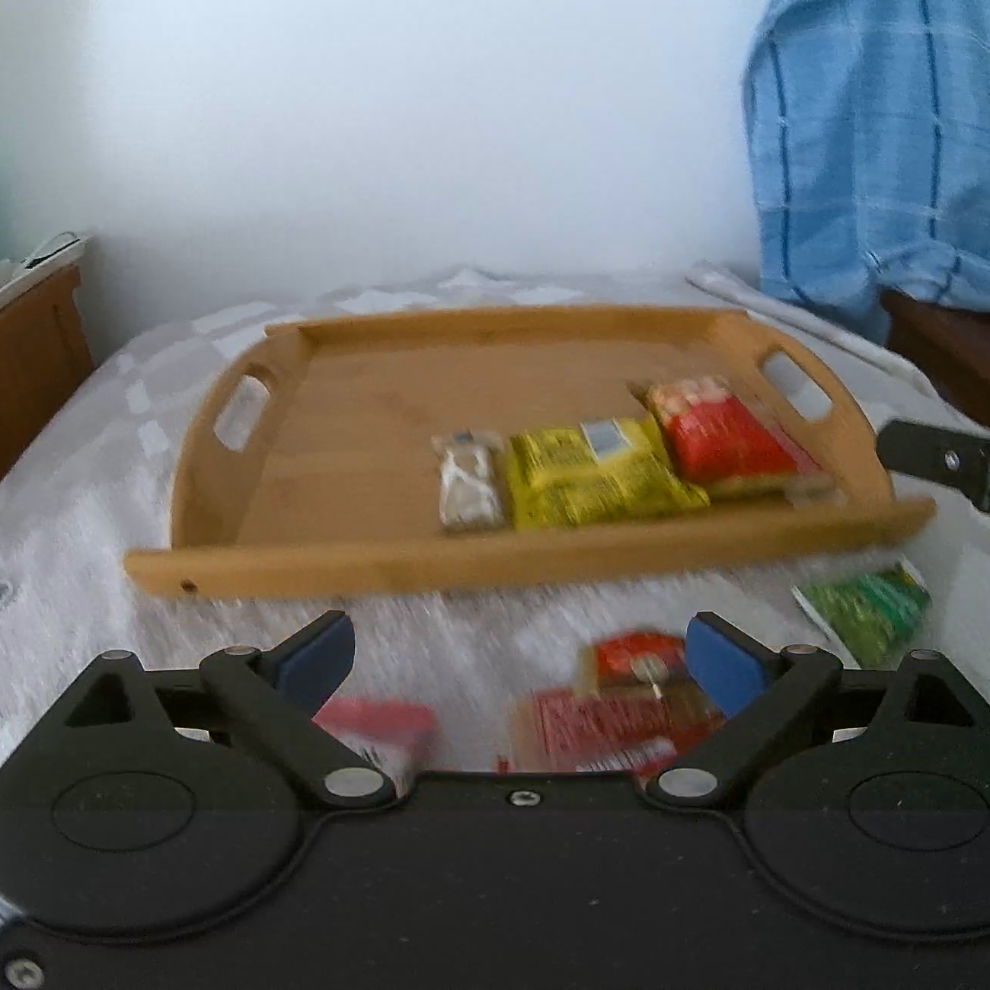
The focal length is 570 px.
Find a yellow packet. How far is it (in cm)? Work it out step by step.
Position in the image: (605, 469)
Edge pixels: (507, 482), (668, 464)
Size in pixels = sqrt((668 - 507)^2 + (482 - 464)^2) = 162 px
Actual size ≈ 7.2 cm
Distance = focal length * actual size / size in pixels = 570 * 7.2 / 162 = 25.3 cm
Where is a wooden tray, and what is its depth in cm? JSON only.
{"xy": [327, 503], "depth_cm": 26.1}
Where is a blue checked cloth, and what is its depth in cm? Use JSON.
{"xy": [944, 152], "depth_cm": 40.0}
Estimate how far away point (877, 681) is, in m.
0.080
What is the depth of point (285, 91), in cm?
46.8
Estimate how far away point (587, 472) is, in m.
0.252
